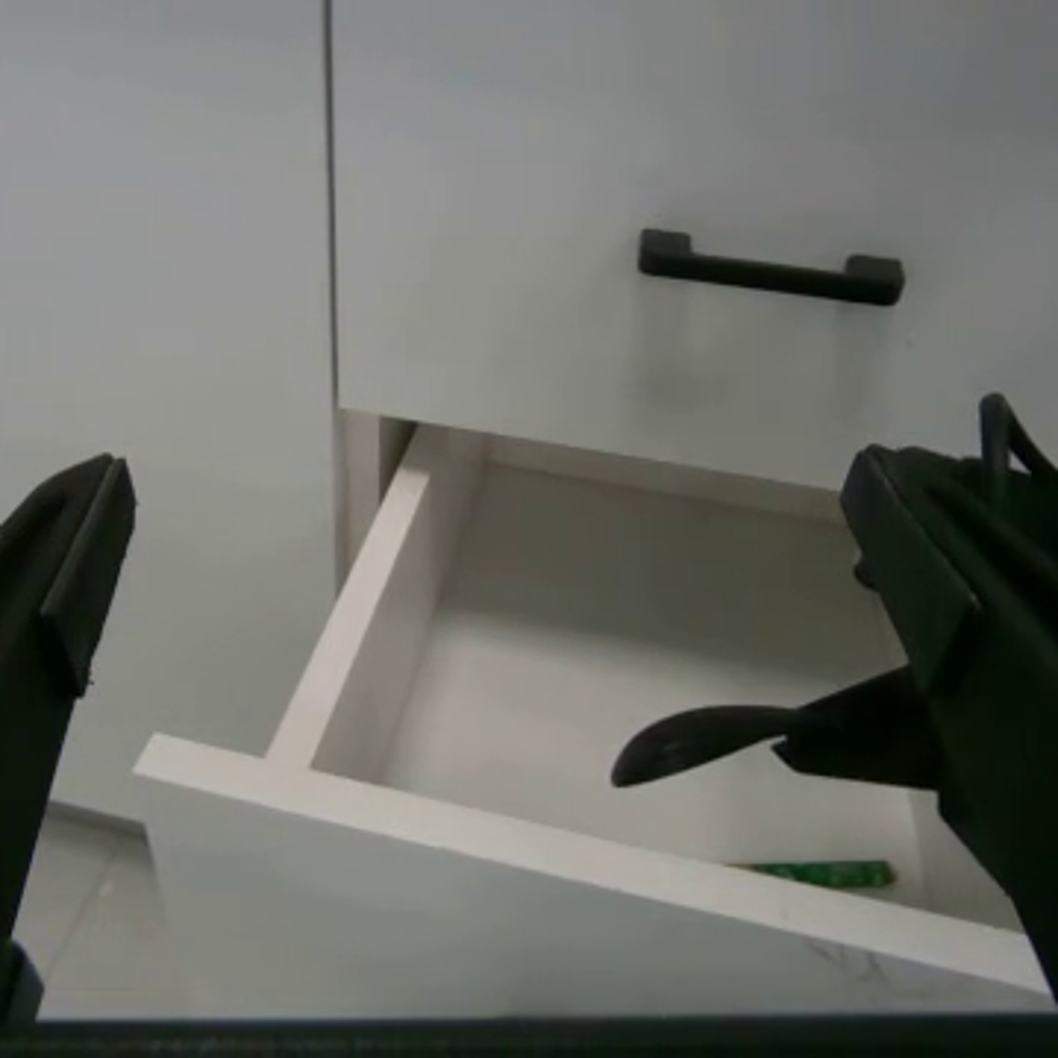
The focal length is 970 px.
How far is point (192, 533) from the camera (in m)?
0.55
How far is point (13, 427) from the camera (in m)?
0.54
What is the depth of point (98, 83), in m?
0.41
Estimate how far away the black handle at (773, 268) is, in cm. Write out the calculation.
Actual size ≈ 10.1 cm
Edges: (642, 252), (904, 284)
Size in pixels = √((904 - 642)² + (284 - 252)²) = 264 px
Depth = focal length × actual size / size in pixels = 970 × 10.1 / 264 = 37.1 cm
